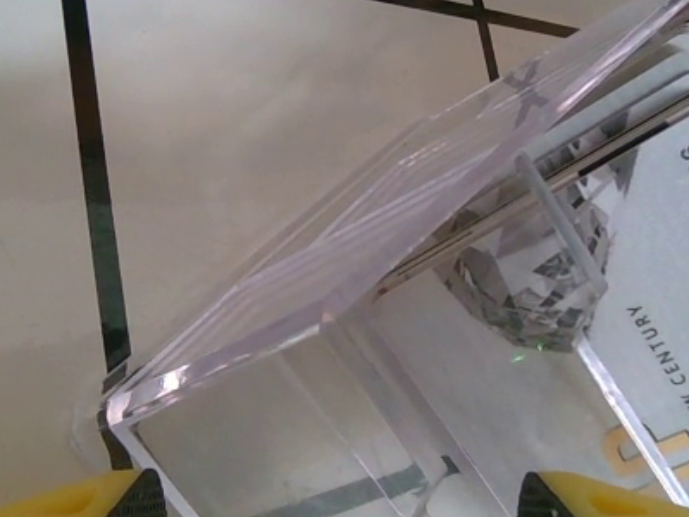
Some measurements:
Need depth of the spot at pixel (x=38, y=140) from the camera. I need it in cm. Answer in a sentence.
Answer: The picture puts the spot at pixel (x=38, y=140) at a depth of 10.3 centimetres.
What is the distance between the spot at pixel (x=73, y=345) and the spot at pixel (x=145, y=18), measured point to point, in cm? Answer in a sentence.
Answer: The straight-line distance between the spot at pixel (x=73, y=345) and the spot at pixel (x=145, y=18) is 5.8 centimetres.
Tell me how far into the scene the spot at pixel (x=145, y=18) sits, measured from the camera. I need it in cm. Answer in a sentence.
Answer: The distance from the camera to the spot at pixel (x=145, y=18) is 11.8 centimetres.
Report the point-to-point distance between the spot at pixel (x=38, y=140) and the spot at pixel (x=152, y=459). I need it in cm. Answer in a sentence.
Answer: In the real scene, the spot at pixel (x=38, y=140) and the spot at pixel (x=152, y=459) are separated by 5.2 centimetres, point to point.
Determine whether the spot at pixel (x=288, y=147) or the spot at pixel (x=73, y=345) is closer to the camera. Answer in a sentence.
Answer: Comparing the spot at pixel (x=288, y=147) and the spot at pixel (x=73, y=345), the smaller distance from the camera belongs to the spot at pixel (x=73, y=345).
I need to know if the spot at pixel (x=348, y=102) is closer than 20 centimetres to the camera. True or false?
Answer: true
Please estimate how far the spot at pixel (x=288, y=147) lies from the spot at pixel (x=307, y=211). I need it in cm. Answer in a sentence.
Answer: Measured point to point, the spot at pixel (x=288, y=147) and the spot at pixel (x=307, y=211) are 1.3 centimetres apart.
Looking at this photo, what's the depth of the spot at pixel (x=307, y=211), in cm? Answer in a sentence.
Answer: The camera sees the spot at pixel (x=307, y=211) at a depth of 12.9 centimetres.
